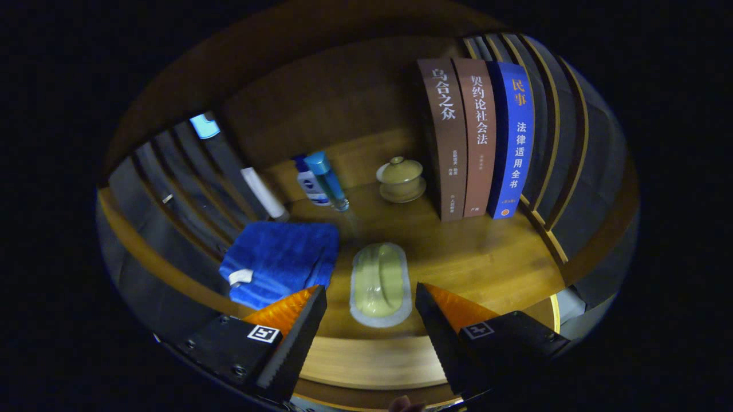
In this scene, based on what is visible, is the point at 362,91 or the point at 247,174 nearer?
the point at 362,91

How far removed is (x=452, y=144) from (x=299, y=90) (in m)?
0.283

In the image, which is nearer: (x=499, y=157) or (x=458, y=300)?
(x=458, y=300)

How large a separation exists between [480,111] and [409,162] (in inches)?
6.92

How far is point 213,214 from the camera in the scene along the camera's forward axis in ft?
0.822

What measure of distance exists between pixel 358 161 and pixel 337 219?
0.141 m

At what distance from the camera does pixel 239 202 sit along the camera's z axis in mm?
324

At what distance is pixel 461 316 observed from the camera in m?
0.084

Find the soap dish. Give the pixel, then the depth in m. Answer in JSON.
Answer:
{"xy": [379, 284], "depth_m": 0.184}

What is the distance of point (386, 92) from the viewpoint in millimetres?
259

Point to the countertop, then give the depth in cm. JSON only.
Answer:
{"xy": [487, 257], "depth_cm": 21.3}

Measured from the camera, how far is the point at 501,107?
5.11 inches

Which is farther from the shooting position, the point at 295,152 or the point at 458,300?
the point at 295,152

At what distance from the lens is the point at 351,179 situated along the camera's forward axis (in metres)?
0.404

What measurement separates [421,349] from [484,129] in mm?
293

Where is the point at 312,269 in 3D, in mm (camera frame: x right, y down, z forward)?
(-79, 87, 237)

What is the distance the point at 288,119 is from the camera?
0.293m

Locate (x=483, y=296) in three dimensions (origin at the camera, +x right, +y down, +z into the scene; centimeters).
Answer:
(13.5, 11.6, 17.6)

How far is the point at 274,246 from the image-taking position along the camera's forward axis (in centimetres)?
24.6
